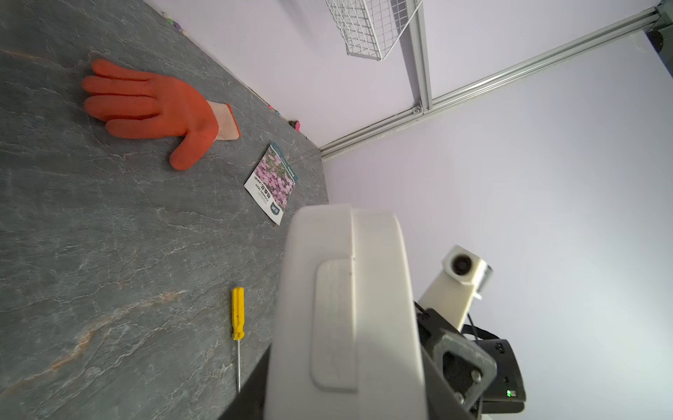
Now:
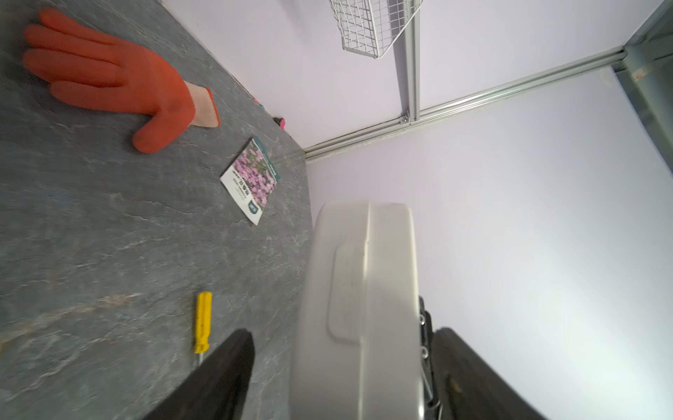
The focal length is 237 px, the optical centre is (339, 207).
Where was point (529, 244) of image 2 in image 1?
[554, 228]
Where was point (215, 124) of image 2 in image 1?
[236, 136]
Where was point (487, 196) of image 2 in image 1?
[507, 181]
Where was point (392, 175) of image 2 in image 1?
[407, 166]
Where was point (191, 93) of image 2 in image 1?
[214, 111]
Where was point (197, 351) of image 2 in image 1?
[235, 338]
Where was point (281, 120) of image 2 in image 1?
[296, 122]
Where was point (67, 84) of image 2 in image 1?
[118, 121]
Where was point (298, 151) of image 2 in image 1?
[313, 150]
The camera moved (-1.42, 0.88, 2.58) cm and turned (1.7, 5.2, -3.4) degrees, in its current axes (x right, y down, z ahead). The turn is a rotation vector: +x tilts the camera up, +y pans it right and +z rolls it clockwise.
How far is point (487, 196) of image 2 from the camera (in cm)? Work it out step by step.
Same point in image 1: (507, 181)
Lens distortion: small
With the camera's turn undone = (507, 181) rotated by (-1.7, -5.2, 3.4) degrees = (477, 198)
Disparity in x = 477 - 487 = -10 px
Pixels from centre = 477 - 339 = 138 px
Depth = (focal length * move right - pixels from centre * move ahead) / disparity = (237 * (-1.42) - 138 * 2.58) / (-10) = (-336.54 - 356.04) / (-10) = -692.58 / (-10) = 69.3 cm
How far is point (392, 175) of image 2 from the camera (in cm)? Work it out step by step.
Same point in image 1: (407, 166)
Lens distortion: small
With the camera's turn undone = (407, 166) rotated by (-1.7, -5.2, 3.4) degrees = (386, 177)
Disparity in x = 386 - 392 = -6 px, too small to triangulate
Depth ~ 77.6 cm
